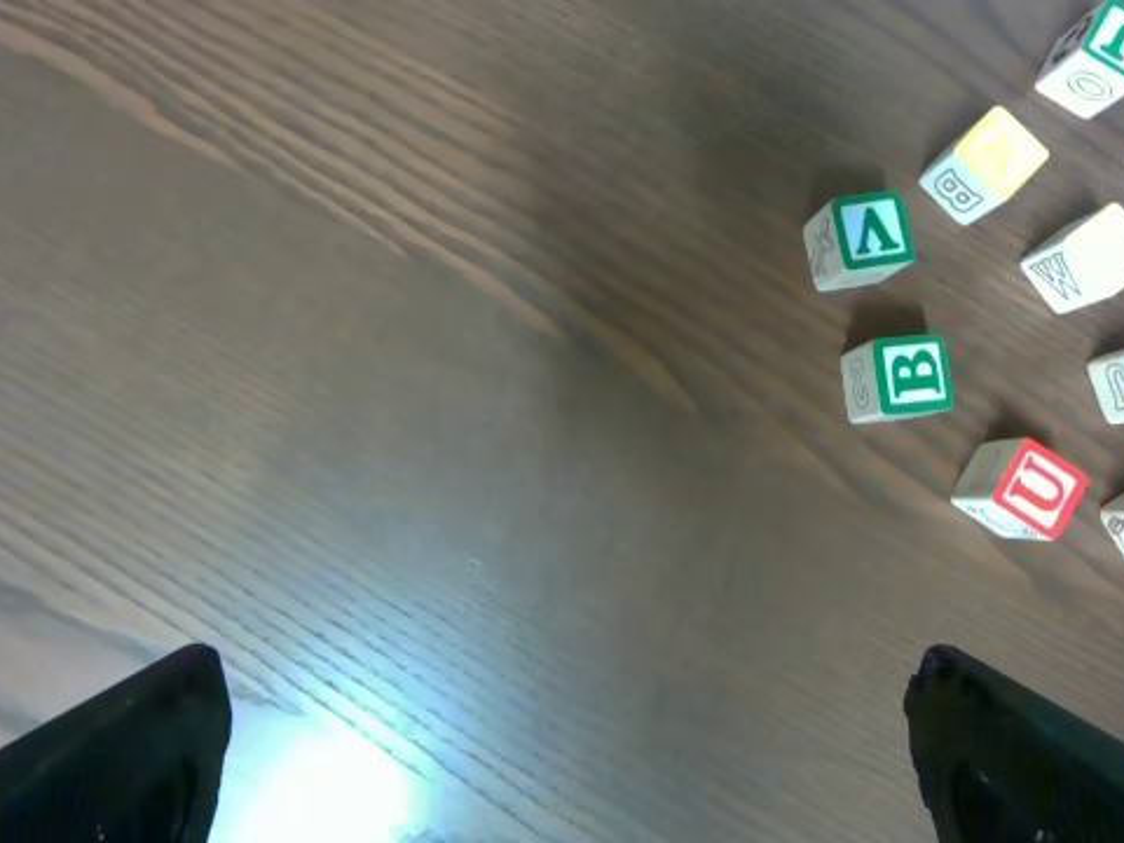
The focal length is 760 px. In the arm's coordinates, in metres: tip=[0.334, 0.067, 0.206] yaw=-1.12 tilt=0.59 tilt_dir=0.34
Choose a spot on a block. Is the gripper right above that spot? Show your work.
Block: at (996, 155)
Spot straight below the gripper: (517, 576)
Error right in the picture ~ 0.190 m
Error up in the picture ~ 0.171 m
Picture right, in the arm's axes = (cos(yaw), sin(yaw)) = (cos(-1.12), sin(-1.12)) = (0.436, -0.900)
Picture up, in the arm's axes = (-sin(yaw), cos(yaw)) = (0.900, 0.436)
Move = error right * picture right + error up * picture up = 0.190 * (0.436, -0.900) + 0.171 * (0.900, 0.436) = (0.237, -0.096) m
New position = tip + move = (0.334, 0.067) + (0.237, -0.096) = (0.571, -0.029) m
Length of the move = sqrt(0.237**2 + (-0.096)**2) = 0.256 m
Lined up (within 0.02 m)? 0.256 >= 0.02, so no
